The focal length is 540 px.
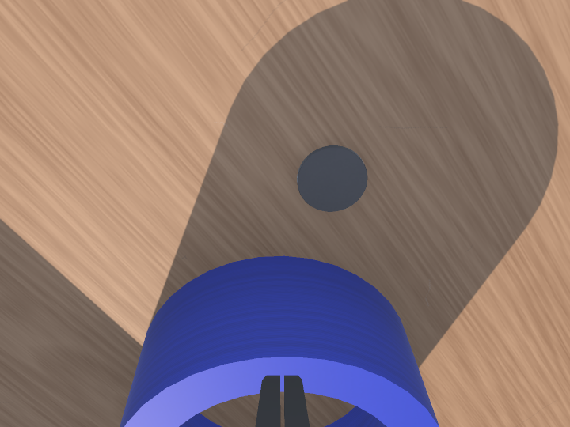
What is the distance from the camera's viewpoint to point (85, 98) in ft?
0.499

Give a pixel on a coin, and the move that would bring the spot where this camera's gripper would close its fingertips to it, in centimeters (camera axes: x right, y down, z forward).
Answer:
[332,178], offset (1.5, -4.2, 7.0)

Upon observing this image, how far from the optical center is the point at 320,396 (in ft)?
0.690

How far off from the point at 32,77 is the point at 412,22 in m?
0.106

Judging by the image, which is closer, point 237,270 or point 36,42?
point 36,42

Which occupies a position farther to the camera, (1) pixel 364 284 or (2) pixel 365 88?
(1) pixel 364 284

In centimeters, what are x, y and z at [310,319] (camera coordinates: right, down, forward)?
(0.7, 3.0, 15.1)

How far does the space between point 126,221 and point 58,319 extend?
1.90 inches

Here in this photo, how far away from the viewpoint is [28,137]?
15.7 centimetres

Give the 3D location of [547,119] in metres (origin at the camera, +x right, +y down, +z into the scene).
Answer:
(0.079, -0.028, 0.160)

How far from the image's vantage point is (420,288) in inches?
7.39

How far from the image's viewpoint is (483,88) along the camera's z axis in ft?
0.509

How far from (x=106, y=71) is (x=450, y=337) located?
14.9cm

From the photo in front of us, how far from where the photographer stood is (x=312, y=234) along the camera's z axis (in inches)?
6.92

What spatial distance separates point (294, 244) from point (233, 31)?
0.070 meters

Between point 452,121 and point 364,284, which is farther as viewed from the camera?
point 364,284

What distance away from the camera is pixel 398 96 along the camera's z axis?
0.155 m

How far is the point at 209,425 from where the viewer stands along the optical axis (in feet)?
0.695
